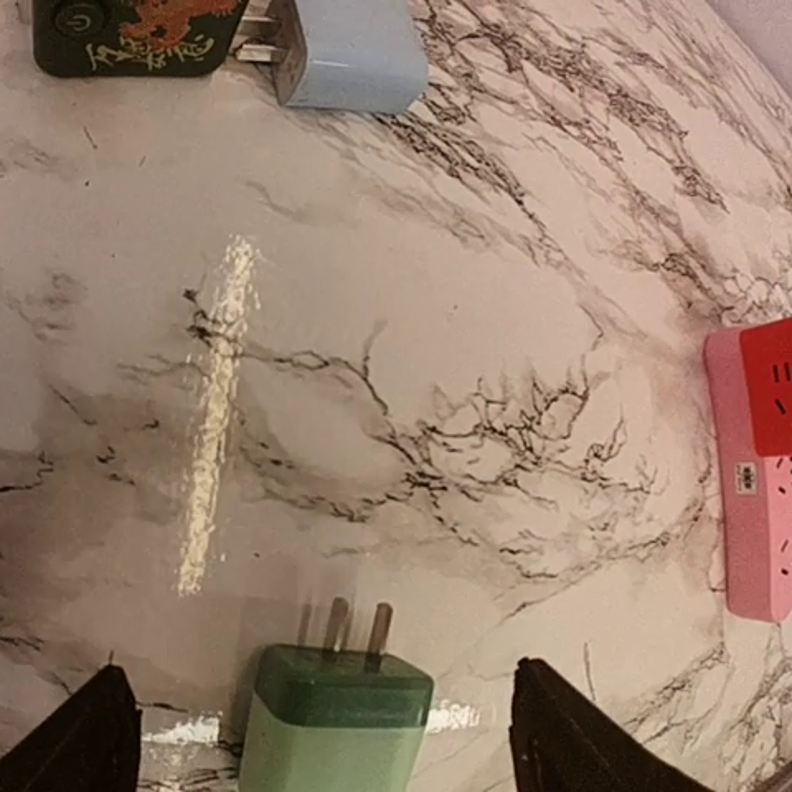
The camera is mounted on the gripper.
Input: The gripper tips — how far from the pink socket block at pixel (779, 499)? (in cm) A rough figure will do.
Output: 25
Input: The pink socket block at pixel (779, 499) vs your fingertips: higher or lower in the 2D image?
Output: higher
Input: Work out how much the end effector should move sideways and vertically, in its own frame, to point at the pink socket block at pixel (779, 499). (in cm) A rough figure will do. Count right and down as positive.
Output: (22, 4)
